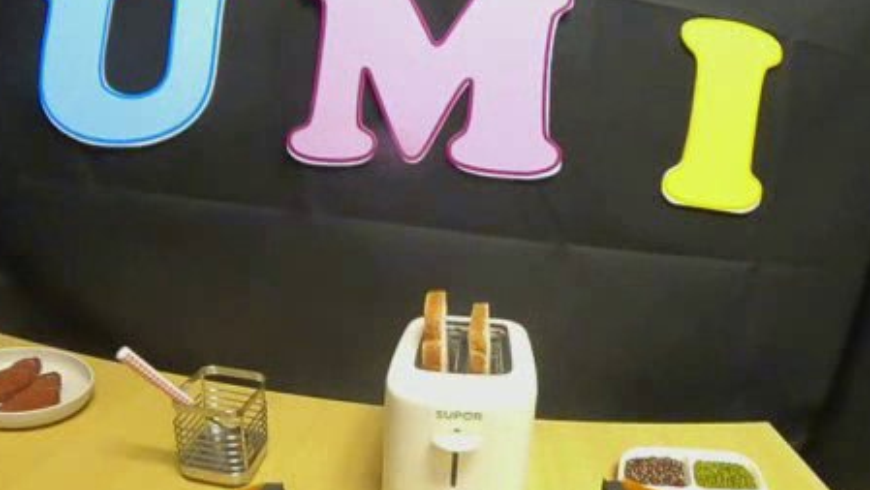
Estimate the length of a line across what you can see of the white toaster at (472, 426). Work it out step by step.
Actual span ≈ 11.5 cm
Endpoints: (384, 424), (531, 428)
Apparent span = √((531 − 384)² + (428 − 424)²) = 147 px
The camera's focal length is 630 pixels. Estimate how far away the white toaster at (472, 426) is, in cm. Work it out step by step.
Distance from the camera = focal length × actual span / apparent span = 630 × 11.5 / 147 = 49.3 cm
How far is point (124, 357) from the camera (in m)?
0.476
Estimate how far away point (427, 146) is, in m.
0.790
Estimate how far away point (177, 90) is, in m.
0.771
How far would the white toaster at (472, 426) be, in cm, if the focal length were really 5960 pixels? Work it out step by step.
Distance from the camera = focal length × actual span / apparent span = 5960 × 11.5 / 147 = 466.3 cm
